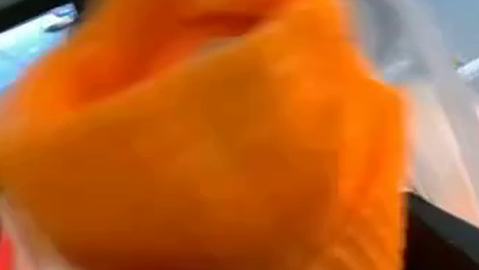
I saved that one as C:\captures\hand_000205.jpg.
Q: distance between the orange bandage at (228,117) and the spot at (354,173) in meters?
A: About 0.019 meters.
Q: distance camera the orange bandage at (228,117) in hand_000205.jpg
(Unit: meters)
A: About 0.062 meters.
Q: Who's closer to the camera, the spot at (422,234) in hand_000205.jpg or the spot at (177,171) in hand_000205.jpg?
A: The spot at (177,171) in hand_000205.jpg.
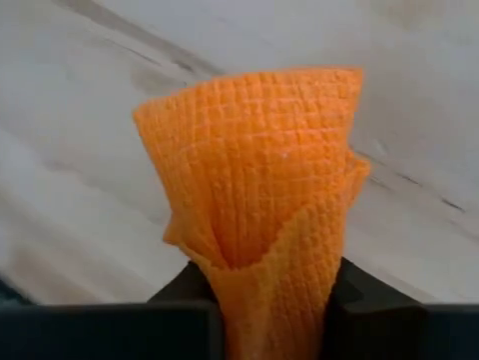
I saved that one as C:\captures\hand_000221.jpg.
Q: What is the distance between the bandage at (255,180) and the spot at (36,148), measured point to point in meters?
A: About 0.180 meters.
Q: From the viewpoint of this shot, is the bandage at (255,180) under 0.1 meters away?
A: Yep.
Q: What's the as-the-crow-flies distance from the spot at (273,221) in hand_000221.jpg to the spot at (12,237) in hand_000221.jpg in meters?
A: About 0.246 meters.
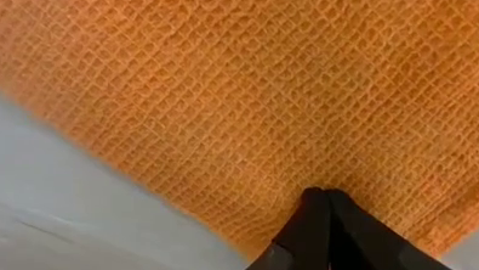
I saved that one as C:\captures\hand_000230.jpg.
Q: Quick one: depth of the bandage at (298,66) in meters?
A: About 0.090 meters.
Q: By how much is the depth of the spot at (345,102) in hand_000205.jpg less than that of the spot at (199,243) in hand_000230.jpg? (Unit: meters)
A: 0.042 meters.
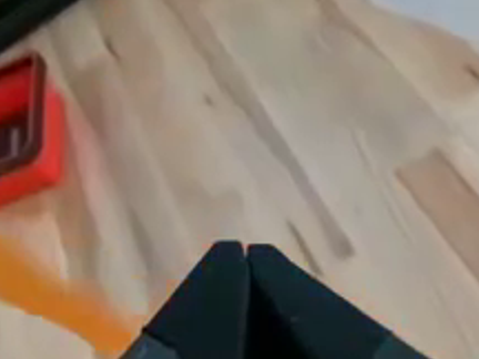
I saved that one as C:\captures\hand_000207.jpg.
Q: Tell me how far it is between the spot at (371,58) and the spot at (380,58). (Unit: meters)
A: About 0.006 meters.
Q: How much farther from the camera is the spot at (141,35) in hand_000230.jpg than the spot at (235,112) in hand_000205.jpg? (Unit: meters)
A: 0.031 meters.
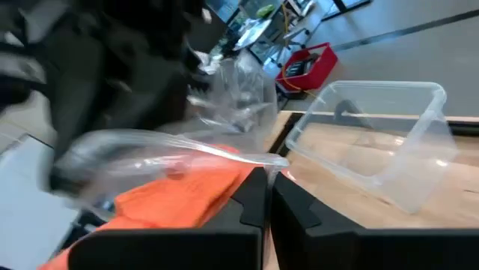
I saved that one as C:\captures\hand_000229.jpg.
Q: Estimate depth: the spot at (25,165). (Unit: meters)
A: About 2.359 meters.
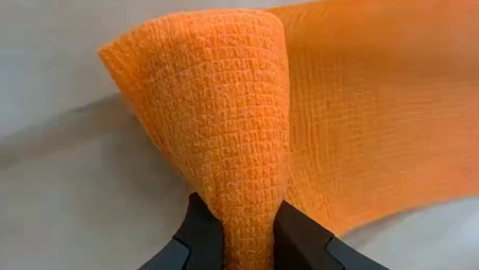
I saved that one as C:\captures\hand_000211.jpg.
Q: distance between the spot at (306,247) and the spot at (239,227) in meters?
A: About 0.021 meters.
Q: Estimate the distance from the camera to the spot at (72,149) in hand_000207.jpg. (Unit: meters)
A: About 0.573 meters.
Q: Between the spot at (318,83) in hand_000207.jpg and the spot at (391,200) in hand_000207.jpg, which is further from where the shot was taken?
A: The spot at (318,83) in hand_000207.jpg.
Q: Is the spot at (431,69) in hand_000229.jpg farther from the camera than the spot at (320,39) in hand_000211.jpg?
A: Yep.
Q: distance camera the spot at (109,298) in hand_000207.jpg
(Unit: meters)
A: About 0.477 meters.
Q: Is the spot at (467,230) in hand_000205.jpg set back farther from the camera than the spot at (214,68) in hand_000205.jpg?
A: Yep.
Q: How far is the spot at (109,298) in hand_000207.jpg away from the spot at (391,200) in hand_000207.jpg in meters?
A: About 0.193 meters.
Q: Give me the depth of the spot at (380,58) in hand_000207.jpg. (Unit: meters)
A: About 0.498 meters.
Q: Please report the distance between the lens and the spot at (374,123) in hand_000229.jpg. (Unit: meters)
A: About 0.576 meters.
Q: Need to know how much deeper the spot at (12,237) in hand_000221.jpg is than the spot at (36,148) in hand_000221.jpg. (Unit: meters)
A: About 0.043 meters.
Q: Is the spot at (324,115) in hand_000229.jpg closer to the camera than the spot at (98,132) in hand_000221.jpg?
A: Nope.
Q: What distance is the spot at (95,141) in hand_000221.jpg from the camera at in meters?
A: About 0.175 meters.
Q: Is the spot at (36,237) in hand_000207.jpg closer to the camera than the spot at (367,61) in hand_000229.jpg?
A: Yep.
